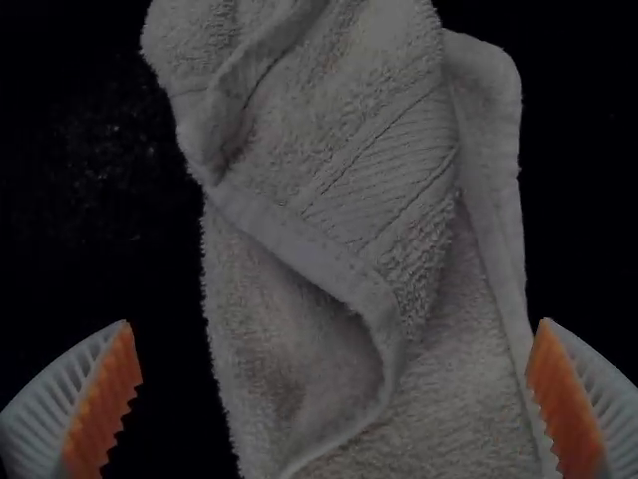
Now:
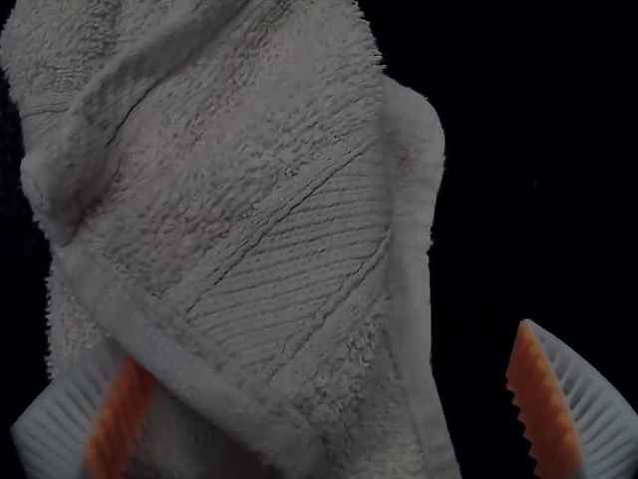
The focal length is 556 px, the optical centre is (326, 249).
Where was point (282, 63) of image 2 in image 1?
[365, 37]
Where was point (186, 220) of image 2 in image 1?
[302, 152]
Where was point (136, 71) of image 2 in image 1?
[257, 54]
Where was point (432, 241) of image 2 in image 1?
[520, 168]
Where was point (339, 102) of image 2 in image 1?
[406, 61]
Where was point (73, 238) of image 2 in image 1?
[221, 179]
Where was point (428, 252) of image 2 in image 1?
[518, 177]
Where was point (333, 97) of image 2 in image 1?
[402, 58]
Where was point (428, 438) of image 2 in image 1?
[514, 325]
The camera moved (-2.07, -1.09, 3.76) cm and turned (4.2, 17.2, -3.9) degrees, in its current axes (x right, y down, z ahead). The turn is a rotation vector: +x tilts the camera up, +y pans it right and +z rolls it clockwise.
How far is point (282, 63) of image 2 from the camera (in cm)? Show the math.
Match in image 1: (365, 37)
Lens distortion: too large to triangulate
Depth ≈ 11.2 cm
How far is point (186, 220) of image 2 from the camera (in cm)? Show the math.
Match in image 1: (302, 152)
Lens distortion: small
Corrected for the turn = (302, 152) rotated by (-4.2, -17.2, 3.9) degrees = (134, 182)
Disparity in x = 134 - 186 = -52 px
Pixels from centre = 134 - 326 = -192 px
Depth = (focal length * move right - pixels from centre * move ahead) / disparity = (556 * (-2.07) - (-192) * 3.76) / (-52) = (-1150.92 - (-721.92)) / (-52) = -429 / (-52) = 8.2 cm
